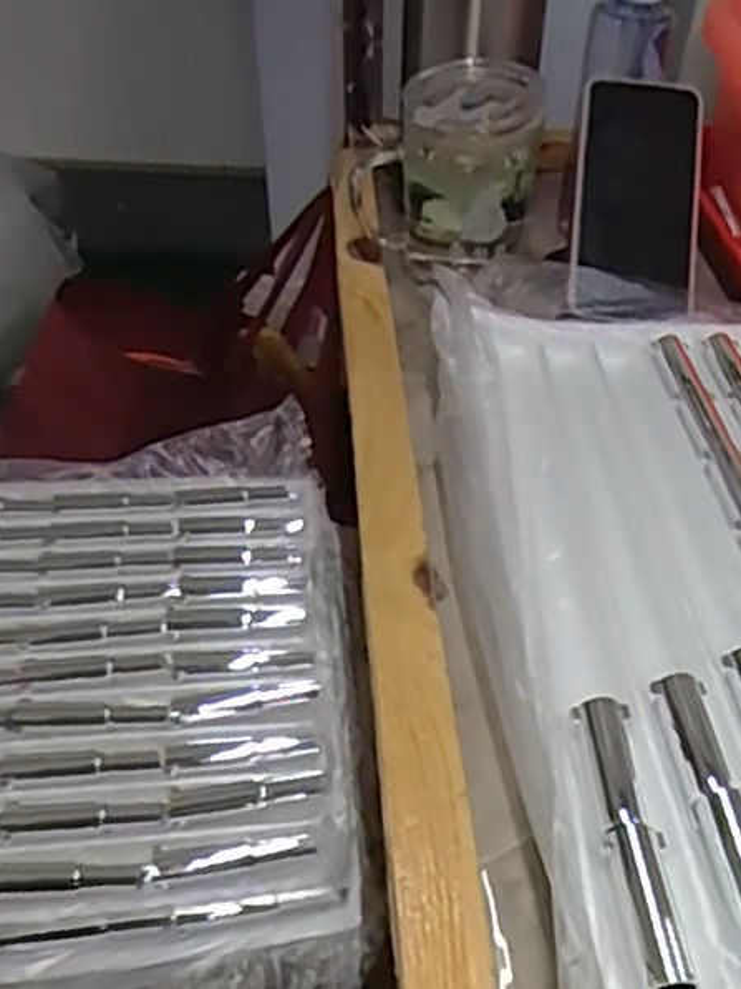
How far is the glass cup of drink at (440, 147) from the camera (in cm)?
63.3
